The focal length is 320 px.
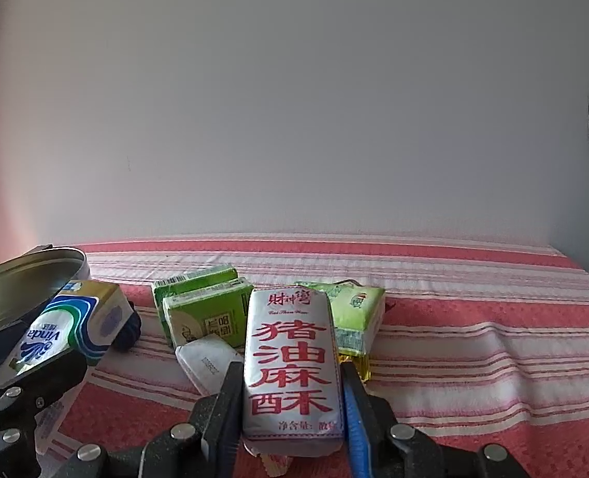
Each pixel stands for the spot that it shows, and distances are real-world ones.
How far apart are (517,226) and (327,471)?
1.674 ft

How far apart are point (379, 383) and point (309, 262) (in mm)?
228

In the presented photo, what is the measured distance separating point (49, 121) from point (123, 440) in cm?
70.1

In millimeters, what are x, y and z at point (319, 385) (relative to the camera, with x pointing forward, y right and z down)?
(103, 9, 51)

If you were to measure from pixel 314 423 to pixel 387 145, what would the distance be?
0.441 metres

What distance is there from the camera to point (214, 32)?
17.05 inches

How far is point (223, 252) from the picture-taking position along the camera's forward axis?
0.461m

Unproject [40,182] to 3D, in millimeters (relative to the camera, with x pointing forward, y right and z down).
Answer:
(578, -596, -162)

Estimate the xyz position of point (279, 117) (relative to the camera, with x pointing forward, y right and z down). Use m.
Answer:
(0.471, -0.022, -0.190)

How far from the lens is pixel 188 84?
470 mm

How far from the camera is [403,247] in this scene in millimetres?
446

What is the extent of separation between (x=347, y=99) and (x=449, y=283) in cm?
29.8

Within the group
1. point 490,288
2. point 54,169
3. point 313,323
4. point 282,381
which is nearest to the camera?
point 282,381

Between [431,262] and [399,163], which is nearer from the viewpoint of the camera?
[431,262]

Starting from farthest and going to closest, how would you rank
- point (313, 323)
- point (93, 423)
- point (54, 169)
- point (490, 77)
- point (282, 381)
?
point (54, 169)
point (490, 77)
point (93, 423)
point (313, 323)
point (282, 381)

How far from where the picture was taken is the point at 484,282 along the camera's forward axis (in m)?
0.332

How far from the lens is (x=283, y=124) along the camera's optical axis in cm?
47.4

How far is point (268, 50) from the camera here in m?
0.436

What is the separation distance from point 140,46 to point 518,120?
64.8cm

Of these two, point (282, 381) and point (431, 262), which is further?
point (431, 262)

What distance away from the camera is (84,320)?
0.460ft

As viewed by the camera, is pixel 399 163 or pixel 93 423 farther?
pixel 399 163

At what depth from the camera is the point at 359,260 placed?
1.335 feet
